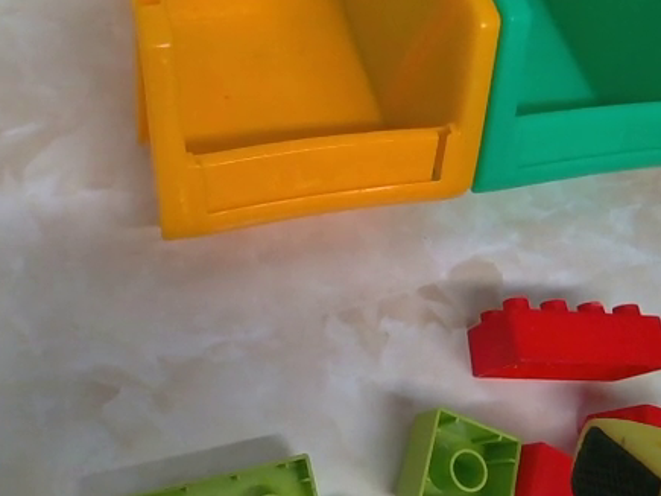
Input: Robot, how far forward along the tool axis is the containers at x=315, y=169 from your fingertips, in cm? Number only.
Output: 12.6
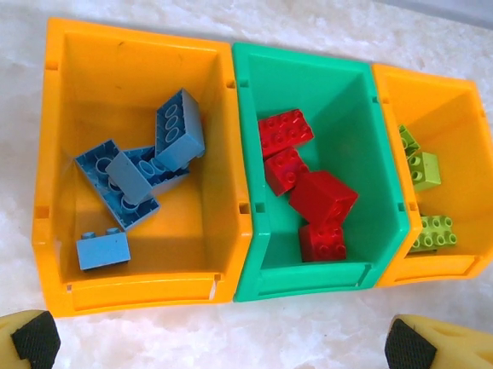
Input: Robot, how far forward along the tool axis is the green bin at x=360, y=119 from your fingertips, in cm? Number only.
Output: 20.8
